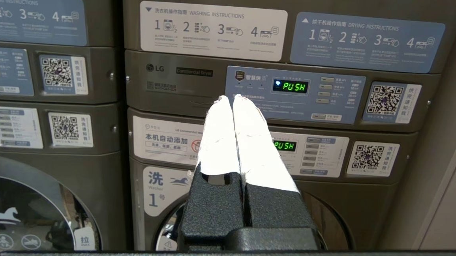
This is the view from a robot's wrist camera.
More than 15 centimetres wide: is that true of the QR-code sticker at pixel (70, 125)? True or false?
false
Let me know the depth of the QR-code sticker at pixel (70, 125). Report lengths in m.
0.614 metres
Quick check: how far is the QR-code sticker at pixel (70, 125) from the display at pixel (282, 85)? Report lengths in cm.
49.8 centimetres
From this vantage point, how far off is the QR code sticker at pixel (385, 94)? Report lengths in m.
0.536 metres
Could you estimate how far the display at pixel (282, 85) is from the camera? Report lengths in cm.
52.6 centimetres
